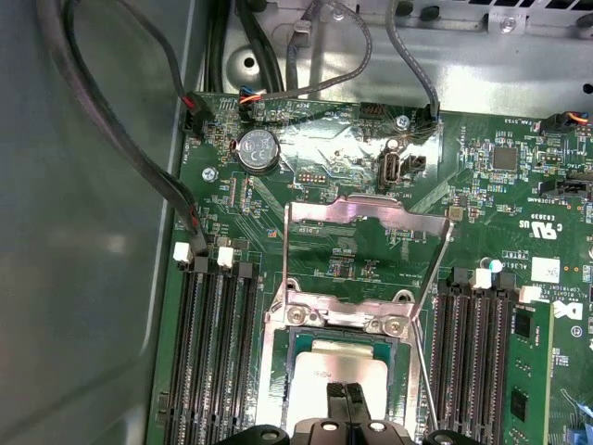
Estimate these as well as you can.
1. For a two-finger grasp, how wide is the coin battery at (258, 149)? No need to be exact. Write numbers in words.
Two centimetres
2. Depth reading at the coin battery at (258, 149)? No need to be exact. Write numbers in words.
Eighteen centimetres
